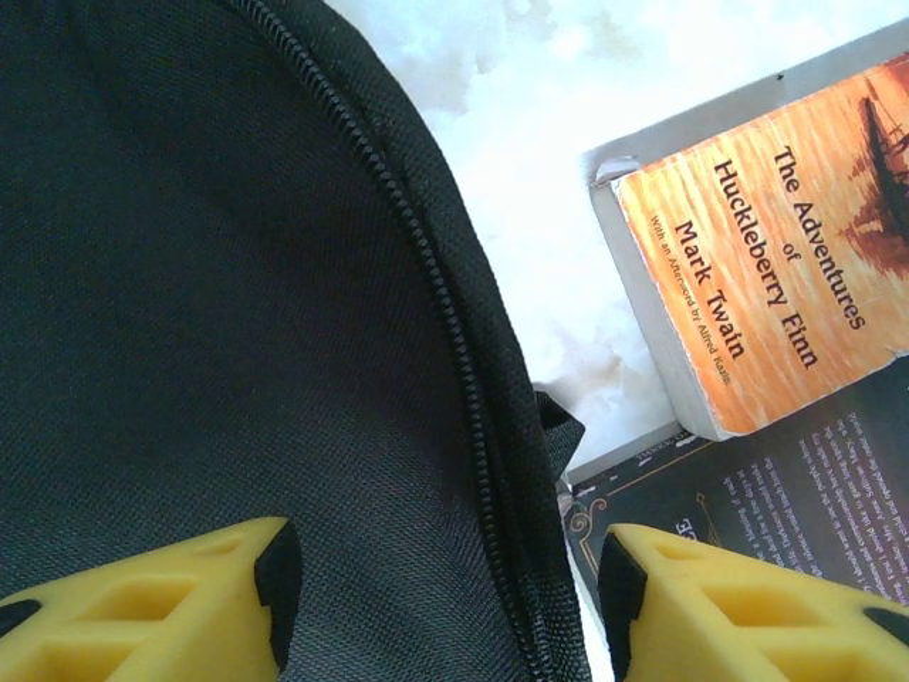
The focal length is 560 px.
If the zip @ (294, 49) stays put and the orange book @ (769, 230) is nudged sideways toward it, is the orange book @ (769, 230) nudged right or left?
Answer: Left.
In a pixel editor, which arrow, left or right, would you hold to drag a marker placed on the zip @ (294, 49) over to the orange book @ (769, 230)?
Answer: Right.
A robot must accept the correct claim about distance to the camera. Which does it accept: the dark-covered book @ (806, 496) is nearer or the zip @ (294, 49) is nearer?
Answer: The zip is nearer.
